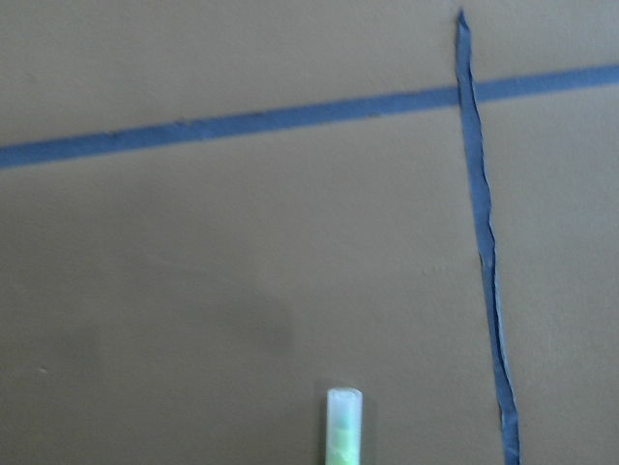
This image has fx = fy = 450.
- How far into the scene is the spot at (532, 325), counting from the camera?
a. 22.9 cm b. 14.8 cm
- a
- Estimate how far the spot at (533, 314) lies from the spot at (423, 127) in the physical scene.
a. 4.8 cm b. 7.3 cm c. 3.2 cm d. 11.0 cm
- d
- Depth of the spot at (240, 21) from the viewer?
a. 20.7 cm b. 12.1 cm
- a
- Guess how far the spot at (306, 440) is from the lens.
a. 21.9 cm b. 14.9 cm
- a
